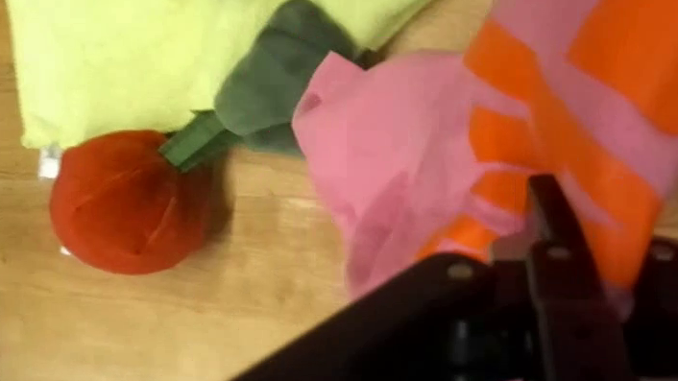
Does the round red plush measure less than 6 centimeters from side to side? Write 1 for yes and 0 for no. 0
